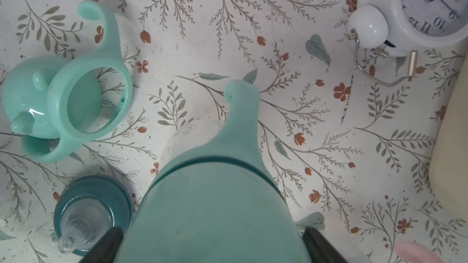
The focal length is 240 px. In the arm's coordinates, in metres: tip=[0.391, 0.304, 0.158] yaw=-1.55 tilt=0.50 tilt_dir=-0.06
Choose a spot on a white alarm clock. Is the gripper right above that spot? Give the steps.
White alarm clock: at (413, 1)
Where the gripper would land: (207, 165)
Gap right in the picture ≈ 0.169 m
Gap up in the picture ≈ 0.137 m
Picture right, in the arm's axes = (cos(yaw), sin(yaw)) = (cos(-1.55), sin(-1.55)) = (0.021, -1.000)
Picture up, in the arm's axes = (-sin(yaw), cos(yaw)) = (1.000, 0.021)
Move = gap right × picture right + gap up × picture up = 0.169 × (0.021, -1.000) + 0.137 × (1.000, 0.021) = (0.141, -0.166) m
Target = tip + move = (0.391, 0.304) + (0.141, -0.166) = (0.532, 0.138) m
Distance to move = √(0.141² + (-0.166)²) = 0.218 m
Lined up (within 0.02 m)? 0.218 ≥ 0.02, so no
